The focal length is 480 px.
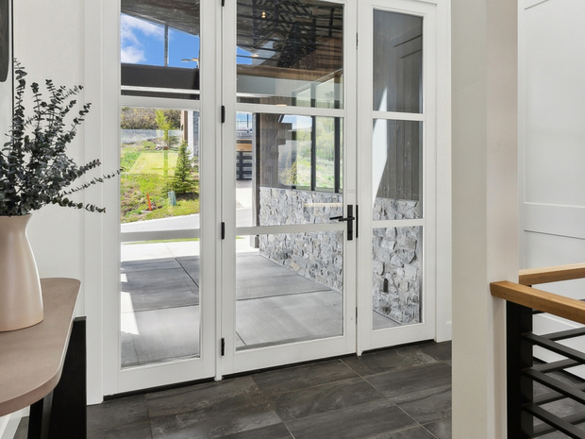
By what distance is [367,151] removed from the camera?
3132 mm

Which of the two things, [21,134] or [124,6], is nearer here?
[21,134]

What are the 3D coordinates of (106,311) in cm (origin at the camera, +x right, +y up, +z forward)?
(-98, -47, 268)

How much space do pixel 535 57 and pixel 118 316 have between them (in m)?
2.89

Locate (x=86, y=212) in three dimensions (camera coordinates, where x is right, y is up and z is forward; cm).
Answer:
(-105, 4, 257)

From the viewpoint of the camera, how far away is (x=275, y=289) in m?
3.06

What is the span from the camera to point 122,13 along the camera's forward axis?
2.61m

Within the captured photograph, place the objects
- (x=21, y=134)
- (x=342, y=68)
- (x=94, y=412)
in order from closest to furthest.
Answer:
(x=21, y=134)
(x=94, y=412)
(x=342, y=68)

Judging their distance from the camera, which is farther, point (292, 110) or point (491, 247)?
point (292, 110)

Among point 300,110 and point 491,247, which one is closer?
point 491,247

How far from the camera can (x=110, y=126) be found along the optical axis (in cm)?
262

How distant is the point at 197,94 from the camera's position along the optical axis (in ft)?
9.04

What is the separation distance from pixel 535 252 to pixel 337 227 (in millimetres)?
1269

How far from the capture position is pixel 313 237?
3147mm

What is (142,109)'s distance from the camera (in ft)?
8.81

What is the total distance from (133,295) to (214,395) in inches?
27.5

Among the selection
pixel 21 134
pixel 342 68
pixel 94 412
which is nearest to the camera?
pixel 21 134

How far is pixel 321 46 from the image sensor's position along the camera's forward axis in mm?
3001

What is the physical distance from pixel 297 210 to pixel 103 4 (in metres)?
1.59

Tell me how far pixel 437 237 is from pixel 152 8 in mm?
2347

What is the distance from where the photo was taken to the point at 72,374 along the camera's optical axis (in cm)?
158

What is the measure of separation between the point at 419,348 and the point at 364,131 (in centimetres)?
152

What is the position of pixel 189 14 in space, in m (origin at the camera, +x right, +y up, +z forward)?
(-0.59, 1.18, 2.72)
